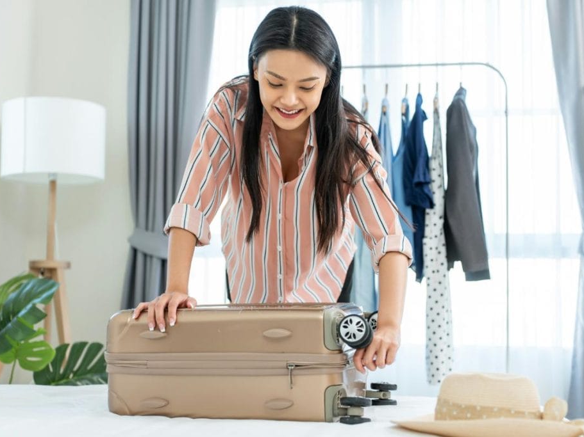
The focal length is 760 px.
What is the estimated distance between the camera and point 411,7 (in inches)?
136

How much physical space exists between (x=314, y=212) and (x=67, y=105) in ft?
6.33

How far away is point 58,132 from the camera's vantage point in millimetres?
3065

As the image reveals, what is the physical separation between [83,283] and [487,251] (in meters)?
1.88

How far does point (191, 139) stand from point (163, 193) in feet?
0.93

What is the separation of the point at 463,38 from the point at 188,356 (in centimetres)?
270

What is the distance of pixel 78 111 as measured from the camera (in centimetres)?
312

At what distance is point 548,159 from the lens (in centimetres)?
332

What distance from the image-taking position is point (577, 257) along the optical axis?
10.6ft

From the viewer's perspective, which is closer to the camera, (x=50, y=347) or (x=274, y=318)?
(x=274, y=318)

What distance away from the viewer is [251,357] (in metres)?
1.02

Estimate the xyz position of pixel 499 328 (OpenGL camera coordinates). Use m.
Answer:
(0.89, -0.47, -3.23)

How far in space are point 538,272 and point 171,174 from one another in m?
1.70

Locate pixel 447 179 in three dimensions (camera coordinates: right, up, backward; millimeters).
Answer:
(641, 161, -3125)

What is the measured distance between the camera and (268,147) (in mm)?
1487

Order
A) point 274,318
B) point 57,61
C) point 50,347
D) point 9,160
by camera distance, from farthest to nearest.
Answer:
point 57,61 → point 9,160 → point 50,347 → point 274,318

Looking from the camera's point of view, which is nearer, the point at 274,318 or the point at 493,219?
the point at 274,318

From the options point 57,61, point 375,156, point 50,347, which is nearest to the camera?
point 375,156

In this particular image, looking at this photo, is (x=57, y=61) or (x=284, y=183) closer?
(x=284, y=183)

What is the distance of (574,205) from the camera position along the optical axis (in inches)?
129

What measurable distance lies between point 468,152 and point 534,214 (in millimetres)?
470

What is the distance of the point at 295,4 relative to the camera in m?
3.48

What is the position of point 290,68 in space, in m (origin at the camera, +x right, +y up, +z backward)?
(0.00, 0.26, -1.30)
